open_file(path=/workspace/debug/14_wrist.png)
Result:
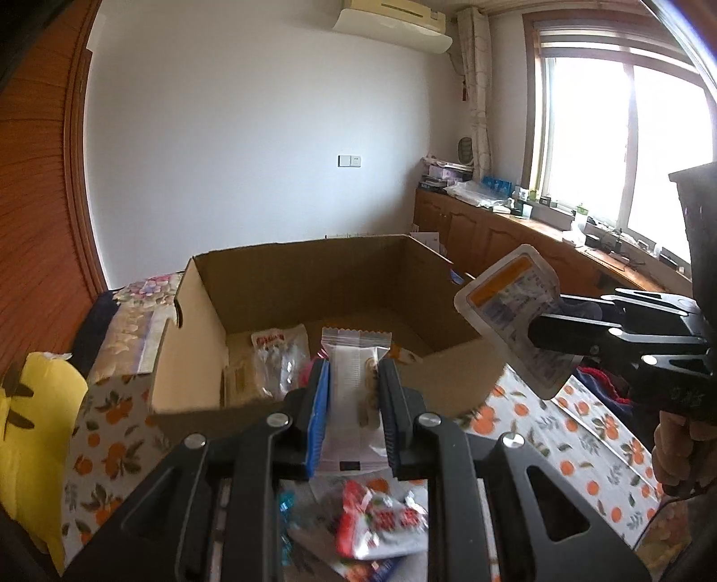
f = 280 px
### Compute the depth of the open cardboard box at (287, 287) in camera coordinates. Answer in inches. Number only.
14.1

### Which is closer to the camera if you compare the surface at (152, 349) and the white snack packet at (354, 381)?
white snack packet at (354, 381)

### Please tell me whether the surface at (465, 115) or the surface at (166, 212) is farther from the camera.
surface at (465, 115)

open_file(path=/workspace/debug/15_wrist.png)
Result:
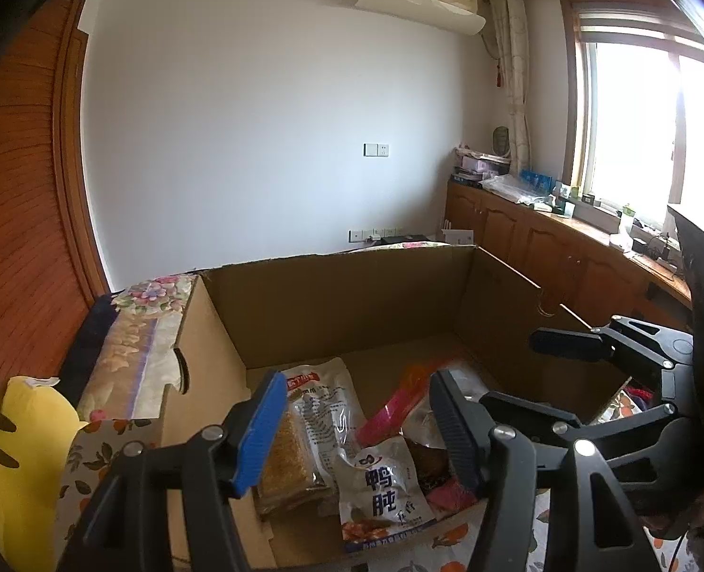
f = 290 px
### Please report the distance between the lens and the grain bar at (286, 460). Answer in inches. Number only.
7.1

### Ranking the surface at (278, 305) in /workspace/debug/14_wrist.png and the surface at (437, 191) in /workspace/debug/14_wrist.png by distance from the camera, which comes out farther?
surface at (437, 191) in /workspace/debug/14_wrist.png

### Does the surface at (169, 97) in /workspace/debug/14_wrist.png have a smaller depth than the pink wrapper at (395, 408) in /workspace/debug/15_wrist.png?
no

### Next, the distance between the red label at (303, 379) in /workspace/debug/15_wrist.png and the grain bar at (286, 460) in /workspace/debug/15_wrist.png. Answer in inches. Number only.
4.1

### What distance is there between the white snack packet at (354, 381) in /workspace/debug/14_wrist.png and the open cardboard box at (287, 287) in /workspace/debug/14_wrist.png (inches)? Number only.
10.5

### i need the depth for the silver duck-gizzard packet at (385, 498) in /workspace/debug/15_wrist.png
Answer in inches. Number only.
5.7

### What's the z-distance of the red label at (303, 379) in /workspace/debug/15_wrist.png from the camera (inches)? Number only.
11.0

